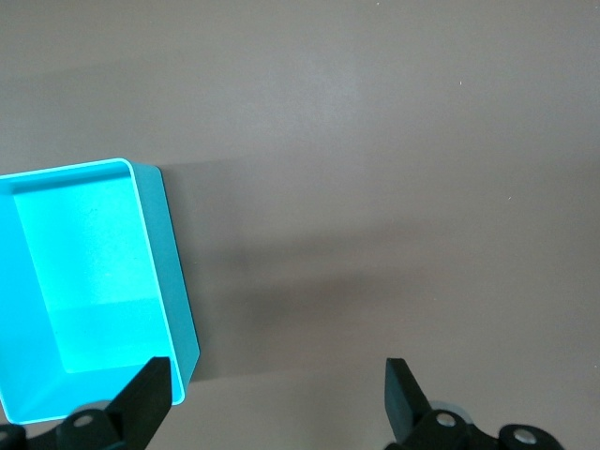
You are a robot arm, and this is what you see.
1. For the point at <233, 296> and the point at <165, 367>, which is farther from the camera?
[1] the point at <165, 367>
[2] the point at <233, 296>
2
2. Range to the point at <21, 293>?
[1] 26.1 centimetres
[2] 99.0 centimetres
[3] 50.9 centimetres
3
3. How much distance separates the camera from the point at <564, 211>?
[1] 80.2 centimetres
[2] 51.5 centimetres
2
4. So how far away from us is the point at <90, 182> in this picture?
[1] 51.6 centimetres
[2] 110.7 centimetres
1
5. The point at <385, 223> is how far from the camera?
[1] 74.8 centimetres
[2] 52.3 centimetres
2
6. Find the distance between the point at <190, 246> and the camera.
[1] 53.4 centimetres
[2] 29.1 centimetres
1
